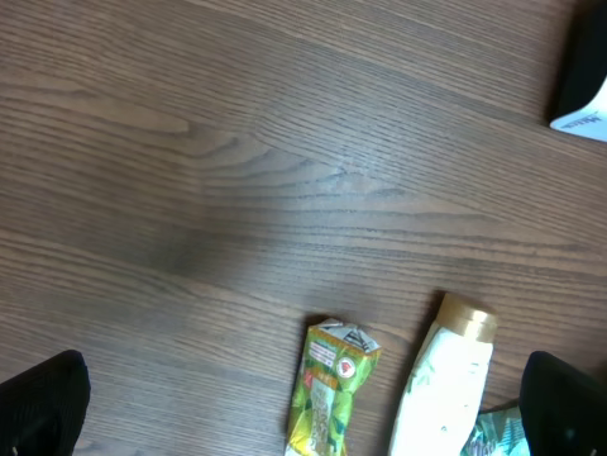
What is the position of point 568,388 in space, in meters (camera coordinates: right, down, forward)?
(0.048, 0.029, 0.074)

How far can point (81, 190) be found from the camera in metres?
0.323

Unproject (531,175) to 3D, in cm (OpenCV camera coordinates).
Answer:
(20.4, -4.7, 36.9)

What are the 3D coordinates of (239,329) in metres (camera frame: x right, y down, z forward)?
(-0.055, 0.088, 0.354)

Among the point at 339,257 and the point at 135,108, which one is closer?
the point at 135,108

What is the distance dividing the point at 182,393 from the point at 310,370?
117 millimetres

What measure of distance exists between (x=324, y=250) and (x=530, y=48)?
24.8cm

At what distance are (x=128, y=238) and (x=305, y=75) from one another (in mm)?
196

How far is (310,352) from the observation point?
0.331m

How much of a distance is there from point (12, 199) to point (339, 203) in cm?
26.2

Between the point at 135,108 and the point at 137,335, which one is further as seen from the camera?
the point at 137,335

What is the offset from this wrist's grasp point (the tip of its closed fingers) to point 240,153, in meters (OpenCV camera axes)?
(-0.049, -0.094, 0.240)

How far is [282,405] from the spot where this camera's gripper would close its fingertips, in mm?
302

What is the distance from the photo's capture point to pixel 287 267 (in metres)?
0.352

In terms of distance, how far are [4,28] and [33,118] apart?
6.7cm

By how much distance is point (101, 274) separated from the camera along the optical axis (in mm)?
333

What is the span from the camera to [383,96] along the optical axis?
34.3 cm

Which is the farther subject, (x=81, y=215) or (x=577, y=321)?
(x=577, y=321)

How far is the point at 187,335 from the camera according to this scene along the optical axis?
0.348 meters

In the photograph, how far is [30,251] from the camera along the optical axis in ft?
1.062

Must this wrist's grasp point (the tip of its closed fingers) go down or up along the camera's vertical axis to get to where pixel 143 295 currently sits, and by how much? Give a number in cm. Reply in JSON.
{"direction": "down", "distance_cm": 2.2}

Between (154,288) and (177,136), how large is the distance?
0.126 metres

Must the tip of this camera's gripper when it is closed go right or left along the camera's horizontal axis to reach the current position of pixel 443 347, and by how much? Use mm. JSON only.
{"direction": "right", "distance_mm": 118}

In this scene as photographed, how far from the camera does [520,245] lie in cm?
37.6

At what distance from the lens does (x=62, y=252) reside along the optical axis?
1.072 feet
